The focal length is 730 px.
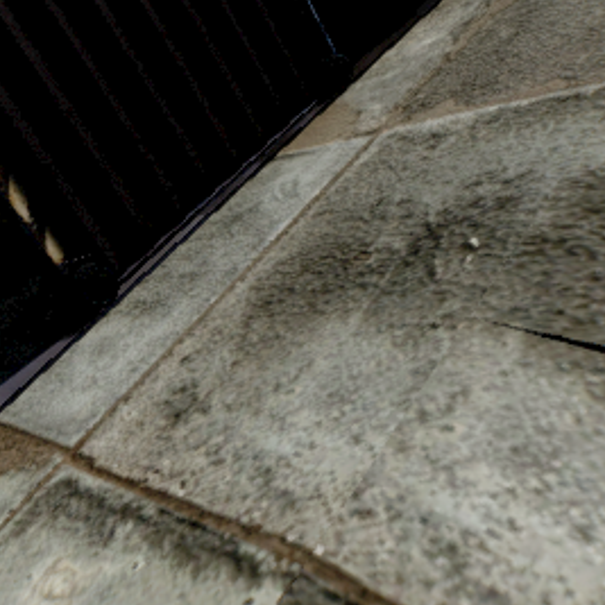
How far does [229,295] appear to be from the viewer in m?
5.63

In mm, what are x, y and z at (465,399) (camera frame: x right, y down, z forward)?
(751, 439, 3613)

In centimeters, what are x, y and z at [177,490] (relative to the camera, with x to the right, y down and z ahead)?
(-69, 99, 397)

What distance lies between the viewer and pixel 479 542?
122 inches

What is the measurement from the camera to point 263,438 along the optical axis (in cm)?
399

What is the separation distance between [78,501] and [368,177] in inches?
137

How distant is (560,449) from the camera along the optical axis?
10.9ft

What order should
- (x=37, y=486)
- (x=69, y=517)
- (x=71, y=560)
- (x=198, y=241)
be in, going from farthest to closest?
(x=198, y=241) > (x=37, y=486) > (x=69, y=517) > (x=71, y=560)

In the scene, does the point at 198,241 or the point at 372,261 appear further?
the point at 198,241

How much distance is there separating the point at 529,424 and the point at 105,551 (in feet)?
7.23

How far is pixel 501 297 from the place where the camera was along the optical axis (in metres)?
4.04

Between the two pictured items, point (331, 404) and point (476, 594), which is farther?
point (331, 404)

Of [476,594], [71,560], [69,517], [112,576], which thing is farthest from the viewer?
[69,517]

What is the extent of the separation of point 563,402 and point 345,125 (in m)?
4.84

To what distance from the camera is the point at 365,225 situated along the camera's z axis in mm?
5482

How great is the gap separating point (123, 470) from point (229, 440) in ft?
2.48

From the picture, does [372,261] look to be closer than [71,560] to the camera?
No

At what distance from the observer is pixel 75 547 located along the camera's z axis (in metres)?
3.99

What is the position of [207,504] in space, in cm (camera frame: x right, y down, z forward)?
(-50, 100, 377)

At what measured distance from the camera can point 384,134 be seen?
22.6 feet

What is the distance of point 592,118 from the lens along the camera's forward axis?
514 cm

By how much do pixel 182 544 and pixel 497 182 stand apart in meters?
3.11

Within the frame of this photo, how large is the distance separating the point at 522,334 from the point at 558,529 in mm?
1057
